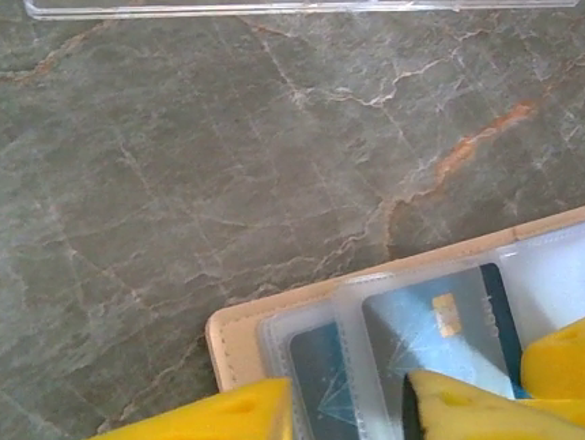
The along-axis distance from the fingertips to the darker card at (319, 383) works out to 2.7 centimeters.
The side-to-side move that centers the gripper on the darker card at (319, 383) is 0.7 centimeters to the left.
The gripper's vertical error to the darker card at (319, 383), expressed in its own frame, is 2.3 centimeters down.
